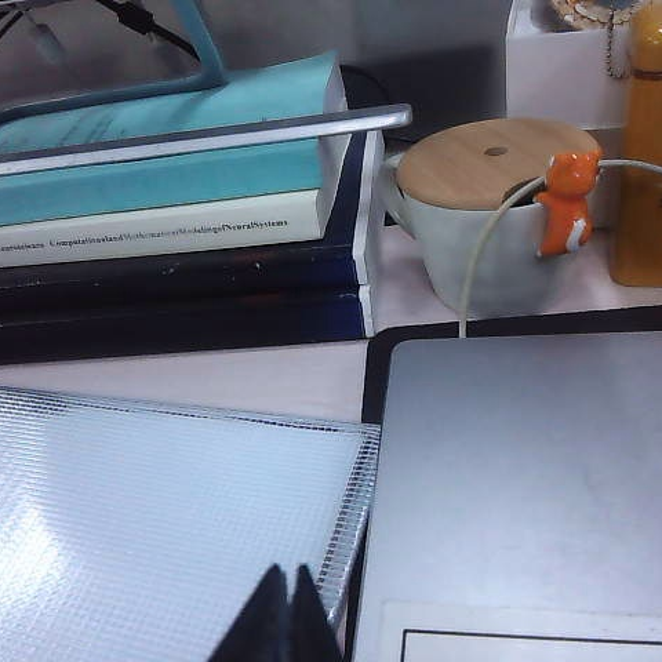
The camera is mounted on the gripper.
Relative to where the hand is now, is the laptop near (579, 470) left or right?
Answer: Easy: right.
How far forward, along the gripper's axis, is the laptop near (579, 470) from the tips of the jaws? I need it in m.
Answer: Around 0.109 meters forward.
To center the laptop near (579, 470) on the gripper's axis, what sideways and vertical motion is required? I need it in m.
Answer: Move the gripper 0.090 meters right and 0.083 meters down.
